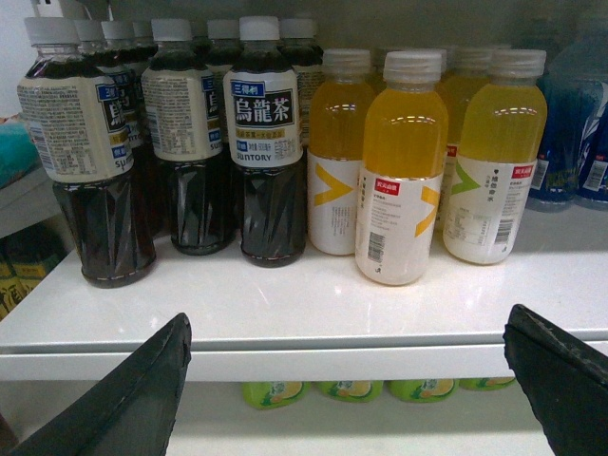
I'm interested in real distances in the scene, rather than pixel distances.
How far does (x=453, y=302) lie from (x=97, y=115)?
1.031 feet

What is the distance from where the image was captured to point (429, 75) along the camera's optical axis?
0.276m

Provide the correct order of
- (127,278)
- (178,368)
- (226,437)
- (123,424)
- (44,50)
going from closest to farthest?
(123,424)
(178,368)
(44,50)
(127,278)
(226,437)

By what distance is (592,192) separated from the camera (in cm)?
48.0

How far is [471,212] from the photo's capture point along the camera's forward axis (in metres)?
0.340

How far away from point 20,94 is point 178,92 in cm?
10.5

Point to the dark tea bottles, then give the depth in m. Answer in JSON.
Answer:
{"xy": [268, 142], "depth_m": 0.307}

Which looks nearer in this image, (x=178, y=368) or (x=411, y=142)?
(x=178, y=368)

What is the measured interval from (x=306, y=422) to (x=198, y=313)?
26.1 cm

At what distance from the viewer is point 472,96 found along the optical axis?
1.137 ft

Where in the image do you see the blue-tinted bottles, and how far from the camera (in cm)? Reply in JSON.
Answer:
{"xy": [575, 124], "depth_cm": 43.8}

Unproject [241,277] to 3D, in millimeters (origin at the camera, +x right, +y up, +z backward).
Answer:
(-64, -39, -349)

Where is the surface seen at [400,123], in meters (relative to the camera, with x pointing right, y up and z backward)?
(0.065, 0.082, -0.276)

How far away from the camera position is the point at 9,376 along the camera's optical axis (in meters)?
0.292

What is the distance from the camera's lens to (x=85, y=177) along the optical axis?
11.25 inches

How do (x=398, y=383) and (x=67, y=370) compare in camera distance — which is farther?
(x=398, y=383)

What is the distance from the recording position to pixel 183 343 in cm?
9.3

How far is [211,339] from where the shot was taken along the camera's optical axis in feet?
0.939

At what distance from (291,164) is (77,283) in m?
0.218
